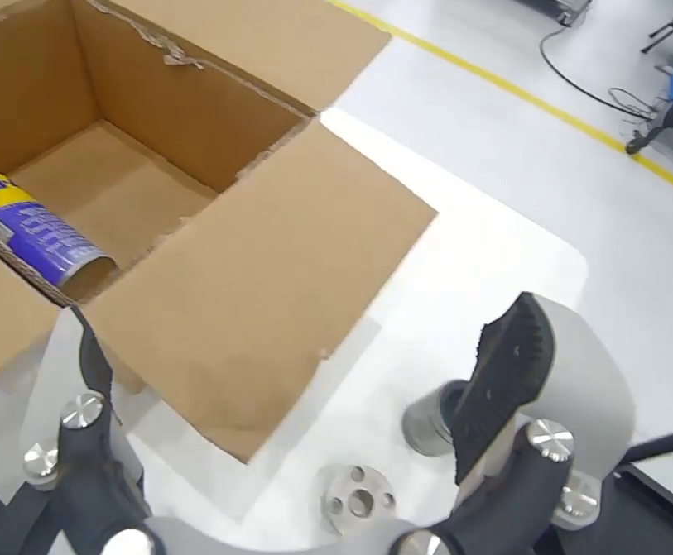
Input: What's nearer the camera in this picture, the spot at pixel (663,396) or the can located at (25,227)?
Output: can located at (25,227)
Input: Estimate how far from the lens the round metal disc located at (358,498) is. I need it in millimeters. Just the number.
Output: 313
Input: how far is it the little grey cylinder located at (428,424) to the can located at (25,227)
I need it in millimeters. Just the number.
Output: 373
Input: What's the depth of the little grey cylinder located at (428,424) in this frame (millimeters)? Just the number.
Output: 325
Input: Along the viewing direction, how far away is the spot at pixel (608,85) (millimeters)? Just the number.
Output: 2408
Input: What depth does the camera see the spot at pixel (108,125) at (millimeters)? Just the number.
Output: 471
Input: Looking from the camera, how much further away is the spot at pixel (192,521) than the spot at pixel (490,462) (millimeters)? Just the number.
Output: 209
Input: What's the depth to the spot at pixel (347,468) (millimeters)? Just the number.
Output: 314
